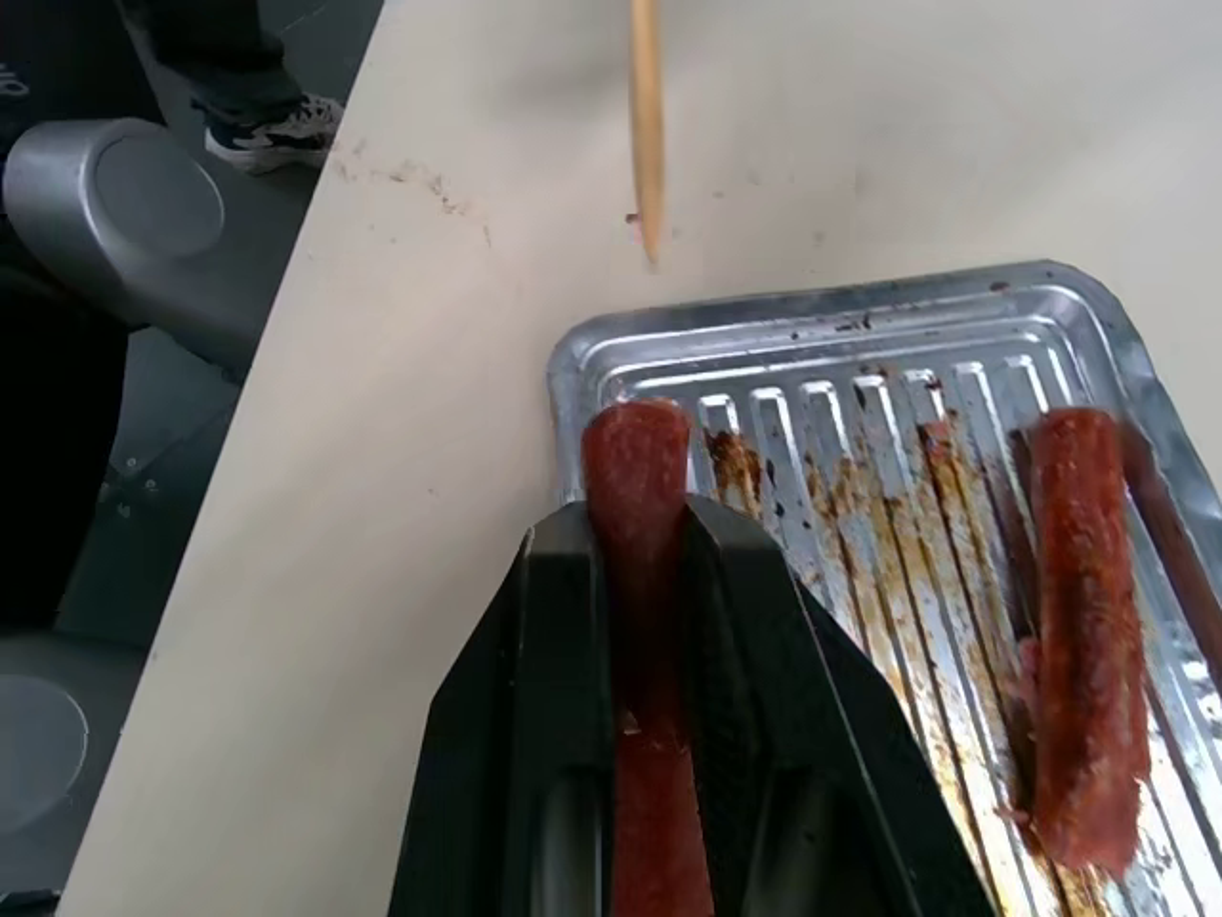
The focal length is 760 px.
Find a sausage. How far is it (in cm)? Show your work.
Position in the image: (1093, 744)
Opposite edges: (1089, 409), (1091, 864)
Apparent span = sqrt((1091 - 1089)**2 + (864 - 409)**2) = 455 px
Physical span ~ 9.5 cm
Depth = focal length * physical span / apparent span = 760 * 9.5 / 455 = 15.9 cm
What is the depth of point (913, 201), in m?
0.208
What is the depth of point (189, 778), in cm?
15.2
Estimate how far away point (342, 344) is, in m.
0.189
